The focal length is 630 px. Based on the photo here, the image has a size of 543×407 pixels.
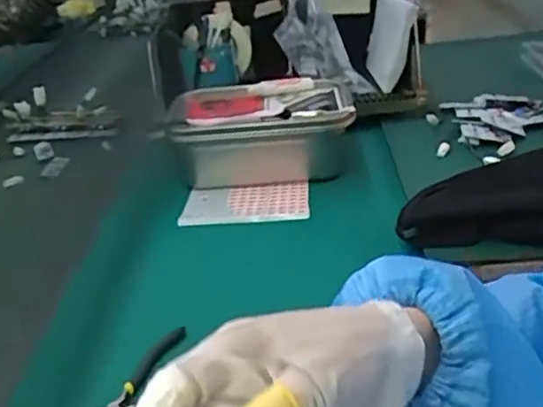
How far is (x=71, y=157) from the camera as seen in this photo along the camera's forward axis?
0.919 m

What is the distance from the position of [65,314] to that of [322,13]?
27.90 inches

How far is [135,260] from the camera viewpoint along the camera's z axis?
2.252ft

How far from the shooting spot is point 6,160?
3.302 ft

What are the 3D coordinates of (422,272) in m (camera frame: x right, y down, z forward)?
(0.081, 0.037, 0.341)

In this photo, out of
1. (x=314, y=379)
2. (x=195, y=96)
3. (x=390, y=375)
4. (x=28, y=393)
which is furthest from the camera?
(x=195, y=96)

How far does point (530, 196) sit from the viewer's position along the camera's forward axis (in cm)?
61.5

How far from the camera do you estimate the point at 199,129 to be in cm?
78.1

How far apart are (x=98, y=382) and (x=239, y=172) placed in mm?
306

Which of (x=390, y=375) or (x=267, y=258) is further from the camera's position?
(x=267, y=258)

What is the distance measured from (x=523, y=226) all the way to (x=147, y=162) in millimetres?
447

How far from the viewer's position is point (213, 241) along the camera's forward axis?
0.725 meters

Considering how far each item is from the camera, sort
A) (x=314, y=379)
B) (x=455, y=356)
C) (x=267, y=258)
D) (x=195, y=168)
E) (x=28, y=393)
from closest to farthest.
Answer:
(x=314, y=379) → (x=455, y=356) → (x=28, y=393) → (x=267, y=258) → (x=195, y=168)

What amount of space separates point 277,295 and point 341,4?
0.638m

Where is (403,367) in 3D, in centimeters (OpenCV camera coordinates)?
(6.0, 7.5, 28.8)

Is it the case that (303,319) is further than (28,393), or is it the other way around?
(28,393)

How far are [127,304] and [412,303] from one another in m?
0.411

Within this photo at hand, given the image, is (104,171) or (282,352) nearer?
(282,352)

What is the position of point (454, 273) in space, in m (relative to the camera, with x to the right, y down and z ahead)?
(0.097, 0.037, 0.333)

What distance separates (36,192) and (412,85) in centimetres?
57.7

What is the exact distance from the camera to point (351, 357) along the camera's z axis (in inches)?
10.49

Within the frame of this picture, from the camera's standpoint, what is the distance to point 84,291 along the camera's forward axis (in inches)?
25.93

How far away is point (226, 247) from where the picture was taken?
722 millimetres
